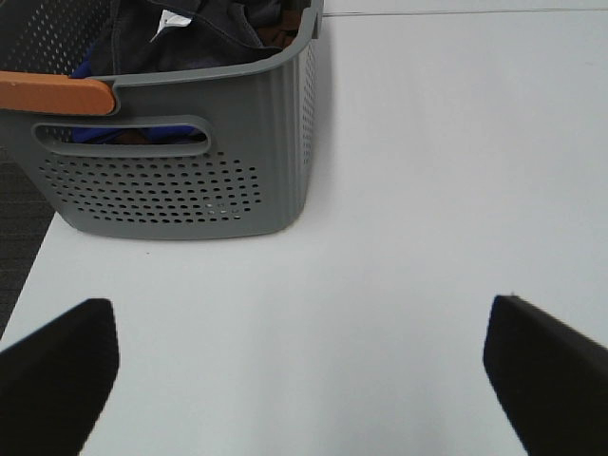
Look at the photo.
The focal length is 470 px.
Give me the side offset to the dark towel located at (214, 37), measured from the fingertips. (Unit: meters) left by 0.08 m
After a 0.4 m push forward along its pointing axis, is the end effector still shy of the grey basket located at (190, 190)? Yes or no? no
How big a vertical shift, in the gripper's own frame, aims the gripper at the dark towel located at (214, 37) in meters? up by 0.06 m
Tell me which way, left or right, the TCP should go for the grey basket located at (190, 190). left
